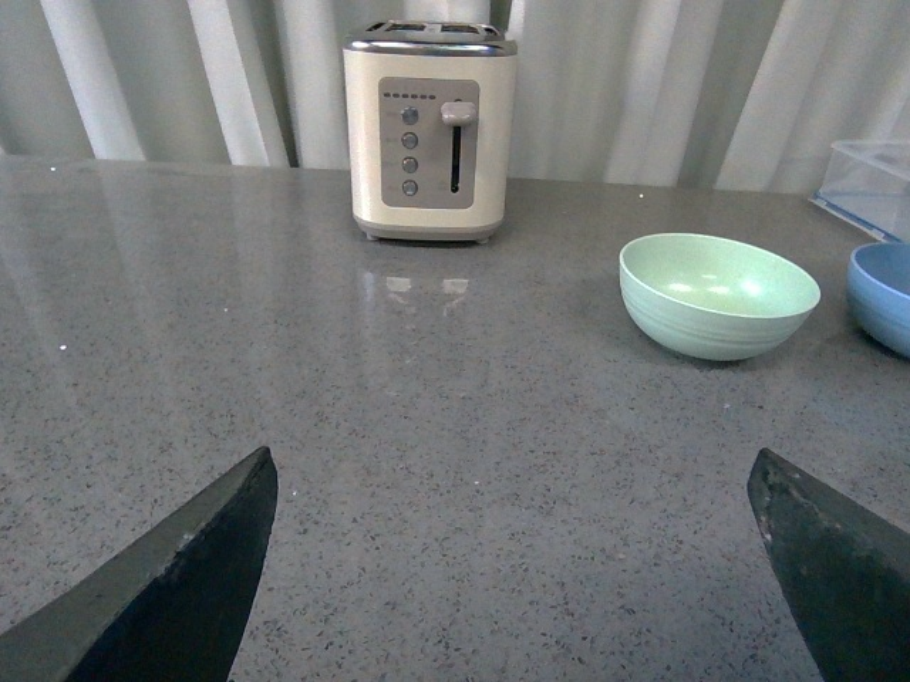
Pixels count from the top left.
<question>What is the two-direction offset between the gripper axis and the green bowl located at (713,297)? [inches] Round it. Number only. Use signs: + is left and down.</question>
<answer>(-8, 5)</answer>
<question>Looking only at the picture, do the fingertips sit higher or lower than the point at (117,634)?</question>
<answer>higher</answer>
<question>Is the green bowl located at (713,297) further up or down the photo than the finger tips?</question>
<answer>up</answer>
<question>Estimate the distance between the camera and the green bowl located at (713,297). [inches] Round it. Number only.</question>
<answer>18</answer>
